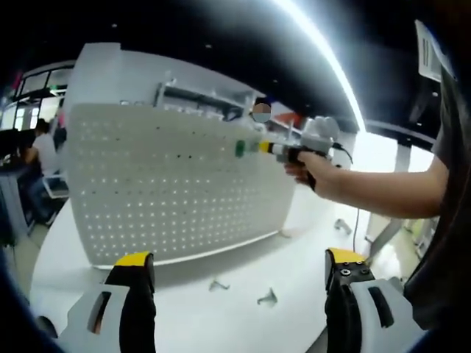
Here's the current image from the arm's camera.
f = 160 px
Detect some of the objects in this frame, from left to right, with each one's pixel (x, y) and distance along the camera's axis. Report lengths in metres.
1. white perforated board: [174, 186]; 0.313 m
2. metal shelf: [223, 104]; 2.626 m

